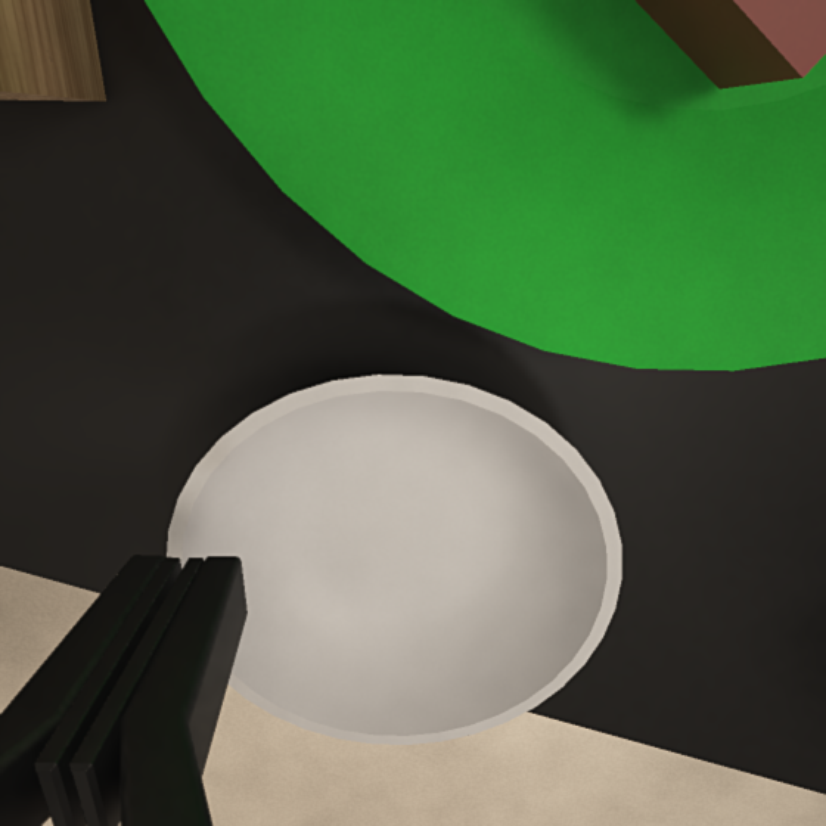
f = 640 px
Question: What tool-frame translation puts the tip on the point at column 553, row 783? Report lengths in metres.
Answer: 0.074 right / 0.120 down / 0.061 forward

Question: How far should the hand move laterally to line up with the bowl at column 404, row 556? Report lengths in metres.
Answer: 0.030 right

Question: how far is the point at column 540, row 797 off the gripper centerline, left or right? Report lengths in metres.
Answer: 0.071 right

